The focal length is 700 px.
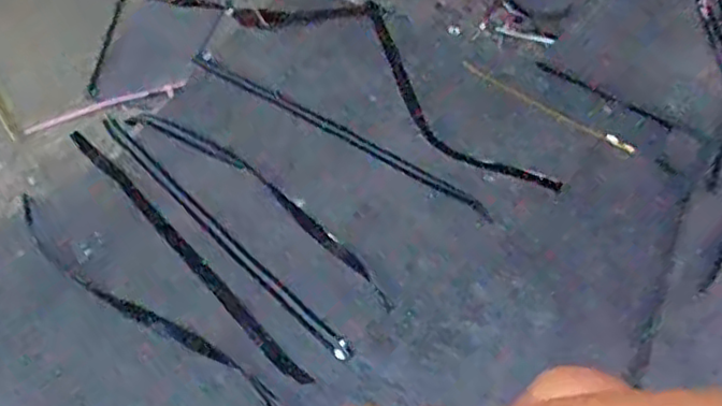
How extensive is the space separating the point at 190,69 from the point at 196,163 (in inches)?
7.15

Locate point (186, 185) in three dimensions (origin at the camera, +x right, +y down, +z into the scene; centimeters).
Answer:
(-21.5, -2.2, 86.1)

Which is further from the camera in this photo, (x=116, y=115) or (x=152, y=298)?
(x=116, y=115)

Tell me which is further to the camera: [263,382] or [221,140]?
[221,140]

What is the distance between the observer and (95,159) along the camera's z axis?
2.949 ft

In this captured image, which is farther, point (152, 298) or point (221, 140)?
point (221, 140)

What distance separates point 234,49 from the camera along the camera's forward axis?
1.04 m

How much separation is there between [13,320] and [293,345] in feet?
1.02

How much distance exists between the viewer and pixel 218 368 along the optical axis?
0.72 m

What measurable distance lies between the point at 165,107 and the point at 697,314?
710 millimetres

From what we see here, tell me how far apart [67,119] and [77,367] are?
0.39 meters

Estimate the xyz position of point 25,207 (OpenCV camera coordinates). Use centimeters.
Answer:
(-40.4, 0.6, 84.3)

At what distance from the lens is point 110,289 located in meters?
0.78

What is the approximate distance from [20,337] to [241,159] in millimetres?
320

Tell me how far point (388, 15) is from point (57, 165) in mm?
543

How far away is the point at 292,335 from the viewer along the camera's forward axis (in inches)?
29.45

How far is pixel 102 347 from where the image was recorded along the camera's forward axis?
74.4 centimetres

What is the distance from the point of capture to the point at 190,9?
1.08 meters

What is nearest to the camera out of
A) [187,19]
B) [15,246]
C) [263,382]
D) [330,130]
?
[263,382]

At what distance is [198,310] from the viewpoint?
0.76 m

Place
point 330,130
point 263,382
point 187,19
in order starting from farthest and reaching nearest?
point 187,19
point 330,130
point 263,382

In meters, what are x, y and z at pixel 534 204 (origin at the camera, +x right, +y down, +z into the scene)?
(0.203, 0.002, 0.821)

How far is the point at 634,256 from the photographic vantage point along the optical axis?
0.79 m
